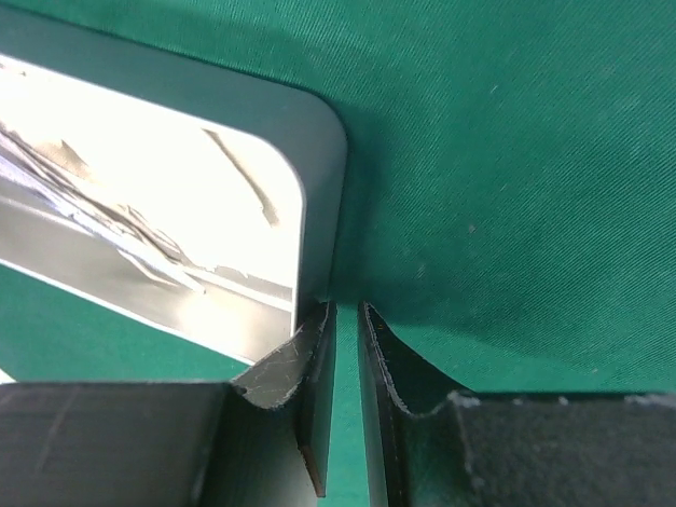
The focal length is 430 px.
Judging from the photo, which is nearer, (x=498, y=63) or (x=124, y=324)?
(x=498, y=63)

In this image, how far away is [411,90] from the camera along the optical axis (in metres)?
0.103

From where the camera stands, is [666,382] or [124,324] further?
[124,324]

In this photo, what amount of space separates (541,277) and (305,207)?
72mm

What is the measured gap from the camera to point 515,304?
5.10 inches

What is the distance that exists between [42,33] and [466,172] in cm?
12.5

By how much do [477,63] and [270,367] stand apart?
0.264 ft

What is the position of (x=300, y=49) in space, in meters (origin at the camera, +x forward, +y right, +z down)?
(0.107, -0.009, -0.051)

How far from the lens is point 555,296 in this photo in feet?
0.402

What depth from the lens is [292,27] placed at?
104mm

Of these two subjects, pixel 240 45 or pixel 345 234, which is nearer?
pixel 240 45

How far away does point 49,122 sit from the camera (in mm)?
145

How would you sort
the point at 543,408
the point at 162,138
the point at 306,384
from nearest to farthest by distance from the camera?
the point at 543,408 < the point at 306,384 < the point at 162,138

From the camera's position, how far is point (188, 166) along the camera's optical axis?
0.136m

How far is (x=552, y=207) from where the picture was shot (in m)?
0.108

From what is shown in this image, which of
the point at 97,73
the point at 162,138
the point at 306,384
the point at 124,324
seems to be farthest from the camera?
the point at 124,324

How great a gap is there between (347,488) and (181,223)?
0.652ft

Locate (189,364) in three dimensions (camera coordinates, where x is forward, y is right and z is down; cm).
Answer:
(22.5, -7.9, 5.9)

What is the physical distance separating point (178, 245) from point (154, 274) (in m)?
0.022

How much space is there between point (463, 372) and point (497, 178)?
0.081 metres

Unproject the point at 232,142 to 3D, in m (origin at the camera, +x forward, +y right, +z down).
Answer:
(0.124, -0.031, -0.032)

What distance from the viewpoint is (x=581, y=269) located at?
0.115 metres

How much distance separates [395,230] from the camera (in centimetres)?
12.9
